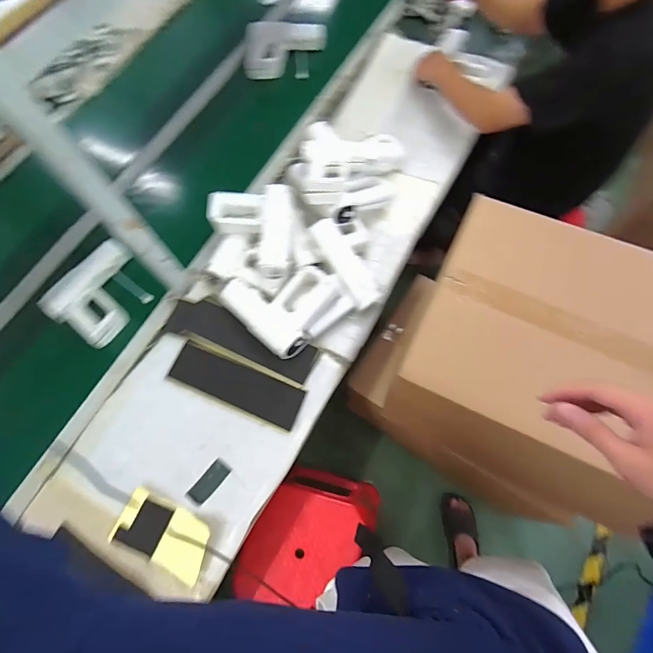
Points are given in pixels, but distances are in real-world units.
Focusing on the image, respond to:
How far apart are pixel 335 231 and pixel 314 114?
49.9 cm

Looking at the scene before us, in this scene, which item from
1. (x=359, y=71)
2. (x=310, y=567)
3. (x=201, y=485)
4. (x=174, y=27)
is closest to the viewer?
(x=201, y=485)

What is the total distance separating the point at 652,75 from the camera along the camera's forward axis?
0.86m

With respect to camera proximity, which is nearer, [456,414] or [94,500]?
[94,500]

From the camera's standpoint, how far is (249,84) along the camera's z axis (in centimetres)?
118.0

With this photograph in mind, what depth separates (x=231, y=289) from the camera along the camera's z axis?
2.842 feet

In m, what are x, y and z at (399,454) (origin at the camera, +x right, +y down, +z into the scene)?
(0.311, 0.542, 1.633)

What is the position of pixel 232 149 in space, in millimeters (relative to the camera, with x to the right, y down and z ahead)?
(-309, -583, 1270)

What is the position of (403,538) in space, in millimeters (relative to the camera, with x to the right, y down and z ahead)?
(305, 839, 1520)

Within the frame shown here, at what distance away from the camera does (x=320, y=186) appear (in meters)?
0.87

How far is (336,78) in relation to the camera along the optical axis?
1171 millimetres

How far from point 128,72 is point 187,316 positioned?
107.8 centimetres

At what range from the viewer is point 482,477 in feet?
4.78

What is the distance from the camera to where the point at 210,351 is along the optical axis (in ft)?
2.82

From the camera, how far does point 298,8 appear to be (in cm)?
139.3

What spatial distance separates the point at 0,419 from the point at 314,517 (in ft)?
2.60

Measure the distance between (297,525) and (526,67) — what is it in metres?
1.48

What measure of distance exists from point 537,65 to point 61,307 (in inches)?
57.35

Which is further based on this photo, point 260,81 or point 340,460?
point 340,460

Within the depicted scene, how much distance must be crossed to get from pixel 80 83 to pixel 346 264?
1.12m

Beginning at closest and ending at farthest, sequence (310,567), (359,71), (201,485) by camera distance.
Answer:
(201,485)
(310,567)
(359,71)

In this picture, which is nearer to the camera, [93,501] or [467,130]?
[93,501]

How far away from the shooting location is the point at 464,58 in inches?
43.96
